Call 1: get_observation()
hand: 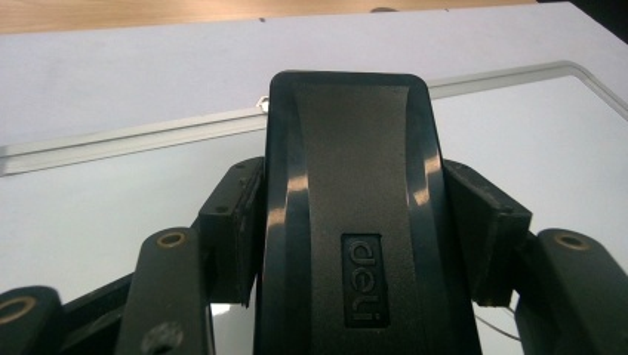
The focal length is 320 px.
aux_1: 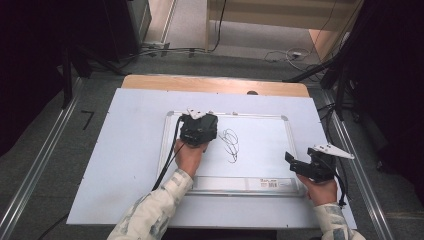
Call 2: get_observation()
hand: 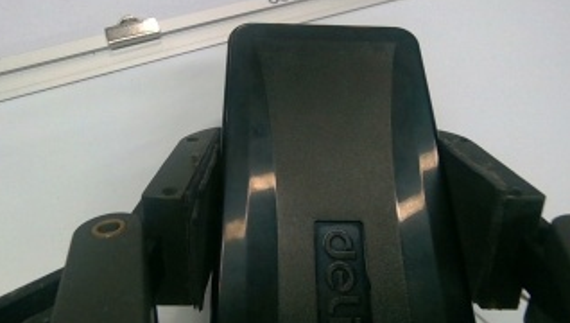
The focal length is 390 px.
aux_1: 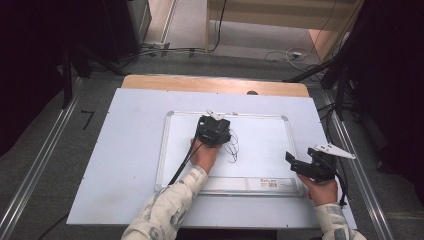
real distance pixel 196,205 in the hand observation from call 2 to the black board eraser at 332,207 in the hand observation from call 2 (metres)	0.028
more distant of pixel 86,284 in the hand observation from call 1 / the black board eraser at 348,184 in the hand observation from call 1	pixel 86,284 in the hand observation from call 1
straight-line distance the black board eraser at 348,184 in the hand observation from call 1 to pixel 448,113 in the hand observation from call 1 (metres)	0.179
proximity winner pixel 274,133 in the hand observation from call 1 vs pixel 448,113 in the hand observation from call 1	pixel 274,133 in the hand observation from call 1
